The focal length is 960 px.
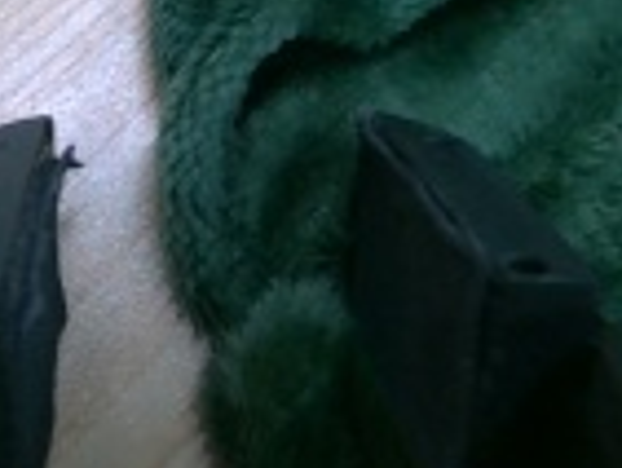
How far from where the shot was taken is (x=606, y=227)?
9.5cm

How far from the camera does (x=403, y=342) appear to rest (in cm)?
8.5

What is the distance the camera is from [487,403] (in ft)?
0.251

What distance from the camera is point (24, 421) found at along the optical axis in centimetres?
7.7

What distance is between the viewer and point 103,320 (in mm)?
109

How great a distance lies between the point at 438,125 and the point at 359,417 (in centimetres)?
3.0

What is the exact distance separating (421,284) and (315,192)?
0.019m

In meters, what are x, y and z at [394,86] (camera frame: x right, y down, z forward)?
(0.008, -0.015, 0.099)

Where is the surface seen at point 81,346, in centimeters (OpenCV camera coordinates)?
(-2.6, 1.3, 10.8)

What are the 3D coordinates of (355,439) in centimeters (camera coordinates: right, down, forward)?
(0.3, 1.8, 9.1)

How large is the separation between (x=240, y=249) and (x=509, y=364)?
3.0 cm

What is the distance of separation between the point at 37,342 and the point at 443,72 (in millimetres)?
49

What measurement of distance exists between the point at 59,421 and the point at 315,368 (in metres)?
0.033

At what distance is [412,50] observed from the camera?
0.328 feet

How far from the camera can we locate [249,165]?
96 millimetres

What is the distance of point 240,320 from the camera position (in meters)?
0.097

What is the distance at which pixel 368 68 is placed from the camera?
0.099 m
